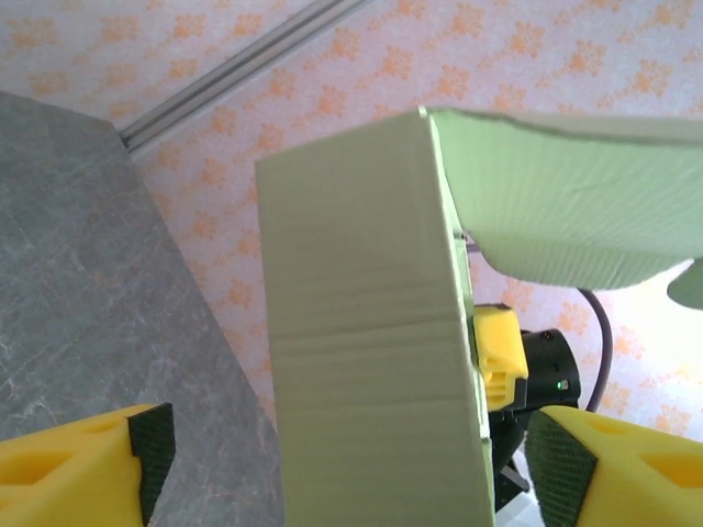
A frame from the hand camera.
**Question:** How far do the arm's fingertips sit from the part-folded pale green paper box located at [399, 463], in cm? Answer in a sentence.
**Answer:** The gap between the jaw tips and the part-folded pale green paper box located at [399, 463] is about 1.7 cm.

